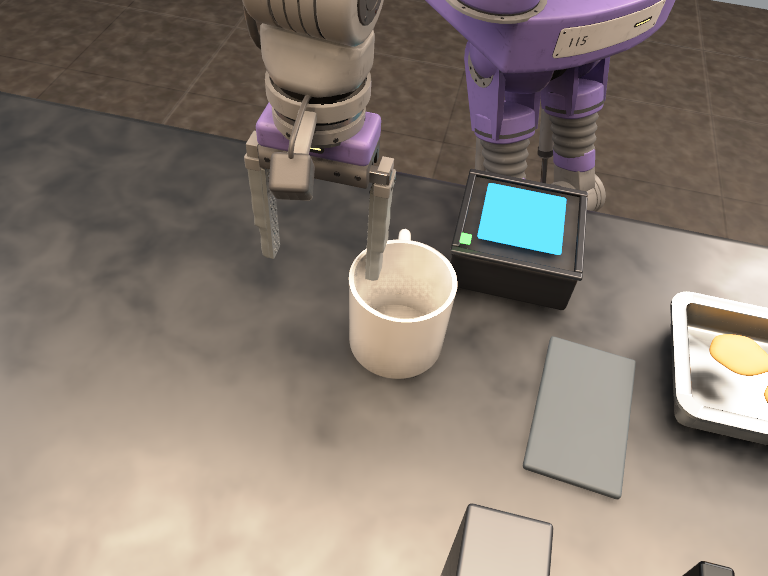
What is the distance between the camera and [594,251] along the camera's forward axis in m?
0.719

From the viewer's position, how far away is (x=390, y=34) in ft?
8.684

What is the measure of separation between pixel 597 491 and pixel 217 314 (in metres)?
0.368

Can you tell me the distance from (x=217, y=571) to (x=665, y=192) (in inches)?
78.58

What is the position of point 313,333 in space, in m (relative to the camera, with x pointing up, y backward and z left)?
(-0.042, -0.630, 0.066)

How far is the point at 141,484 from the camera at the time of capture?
52.8 cm

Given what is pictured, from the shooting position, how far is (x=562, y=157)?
4.679 feet

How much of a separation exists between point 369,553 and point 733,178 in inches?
83.49

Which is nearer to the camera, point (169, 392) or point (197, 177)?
point (169, 392)

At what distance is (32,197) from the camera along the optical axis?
723 millimetres

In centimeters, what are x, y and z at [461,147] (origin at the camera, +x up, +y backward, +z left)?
(46.1, -222.2, -25.4)

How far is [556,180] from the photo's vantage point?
1.481 meters

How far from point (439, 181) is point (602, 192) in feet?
2.630

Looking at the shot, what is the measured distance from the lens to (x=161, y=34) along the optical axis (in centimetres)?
255.3

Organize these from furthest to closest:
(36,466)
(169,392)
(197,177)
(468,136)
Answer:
(468,136) > (197,177) > (169,392) > (36,466)

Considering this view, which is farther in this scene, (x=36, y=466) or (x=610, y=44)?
(x=610, y=44)

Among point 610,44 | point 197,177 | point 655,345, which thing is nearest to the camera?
point 655,345

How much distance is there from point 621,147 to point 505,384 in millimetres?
1886

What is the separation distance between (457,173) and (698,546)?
5.609 ft

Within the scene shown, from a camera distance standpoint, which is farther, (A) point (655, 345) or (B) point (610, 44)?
(B) point (610, 44)

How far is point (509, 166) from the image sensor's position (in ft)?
4.290

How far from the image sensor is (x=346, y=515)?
52.2cm

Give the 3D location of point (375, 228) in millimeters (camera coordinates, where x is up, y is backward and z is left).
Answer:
(46, -525, 7)
